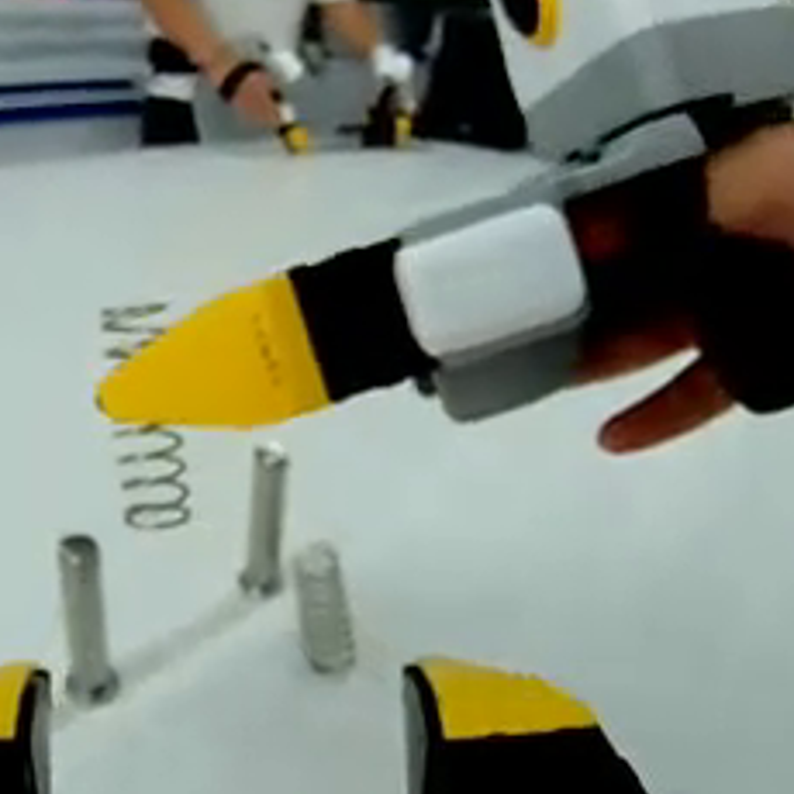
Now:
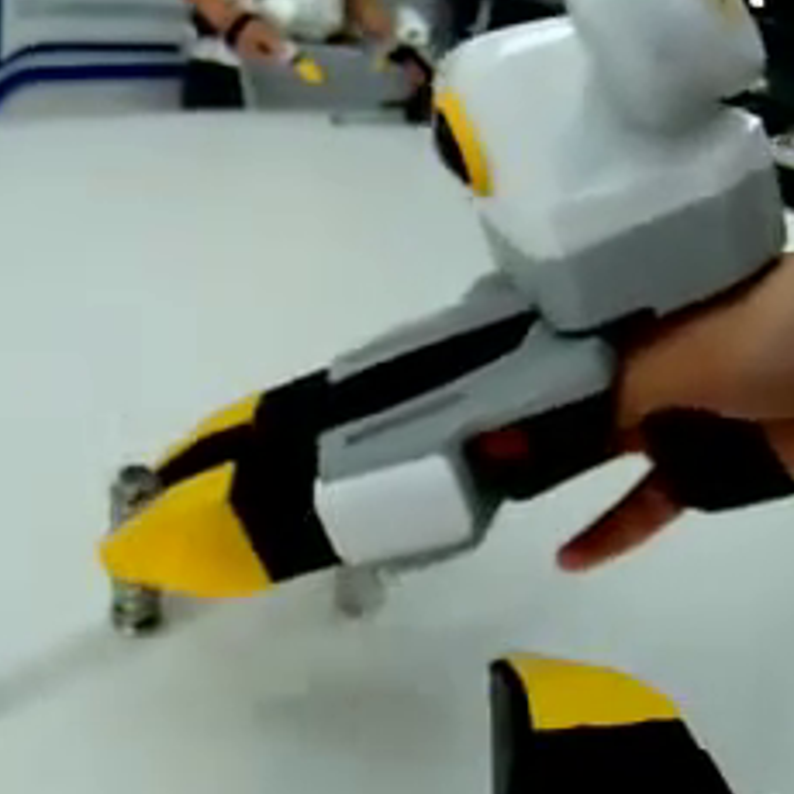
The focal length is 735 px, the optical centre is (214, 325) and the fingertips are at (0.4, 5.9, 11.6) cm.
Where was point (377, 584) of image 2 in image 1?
[342, 635]
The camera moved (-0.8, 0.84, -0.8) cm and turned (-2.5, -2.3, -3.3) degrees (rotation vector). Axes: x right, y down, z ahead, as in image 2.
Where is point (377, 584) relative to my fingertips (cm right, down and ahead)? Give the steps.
Same point in image 1: (342, 635)
Lens distortion: too large to triangulate
Depth ≈ 23.3 cm
Right of the camera ≈ 5.5 cm
Down from the camera ≈ 8.7 cm
From the fingertips = (right, down, depth) − fingertips = (5.5, 8.7, 23.3) − (0.4, 5.9, 11.6) = (5.1, 2.8, 11.7) cm
Between the fingers? no
